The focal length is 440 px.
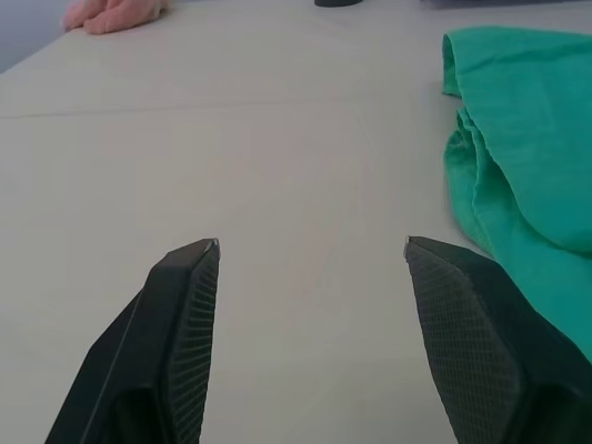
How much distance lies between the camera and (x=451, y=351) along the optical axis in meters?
0.08

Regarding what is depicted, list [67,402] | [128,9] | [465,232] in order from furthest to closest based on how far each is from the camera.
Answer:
1. [128,9]
2. [465,232]
3. [67,402]

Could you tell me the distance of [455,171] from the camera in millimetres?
223

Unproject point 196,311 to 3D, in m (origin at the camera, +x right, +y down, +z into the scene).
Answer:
(-0.017, 0.015, 0.075)

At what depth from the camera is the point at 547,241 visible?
0.591ft

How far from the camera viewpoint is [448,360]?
0.266 ft

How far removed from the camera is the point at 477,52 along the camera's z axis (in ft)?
0.93

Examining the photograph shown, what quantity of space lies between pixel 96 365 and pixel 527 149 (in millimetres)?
213

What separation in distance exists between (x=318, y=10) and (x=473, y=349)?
0.53 m

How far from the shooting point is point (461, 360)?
0.08m

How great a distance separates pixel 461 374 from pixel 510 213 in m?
0.14

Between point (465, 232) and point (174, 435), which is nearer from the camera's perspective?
point (174, 435)

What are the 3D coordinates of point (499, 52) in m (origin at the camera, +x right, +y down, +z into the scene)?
(0.132, -0.110, 0.284)

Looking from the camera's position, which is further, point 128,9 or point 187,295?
point 128,9

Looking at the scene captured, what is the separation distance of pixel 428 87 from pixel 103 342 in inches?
12.18

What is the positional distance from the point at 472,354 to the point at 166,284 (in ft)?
0.17

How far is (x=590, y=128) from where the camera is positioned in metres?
0.23

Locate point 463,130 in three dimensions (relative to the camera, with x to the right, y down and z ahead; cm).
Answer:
(9.1, -5.0, 23.9)

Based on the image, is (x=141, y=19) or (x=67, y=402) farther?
(x=141, y=19)

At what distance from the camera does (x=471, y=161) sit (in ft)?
0.75

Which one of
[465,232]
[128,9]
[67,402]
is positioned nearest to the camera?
[67,402]

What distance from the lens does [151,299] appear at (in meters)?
0.07

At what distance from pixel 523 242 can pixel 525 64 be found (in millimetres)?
159
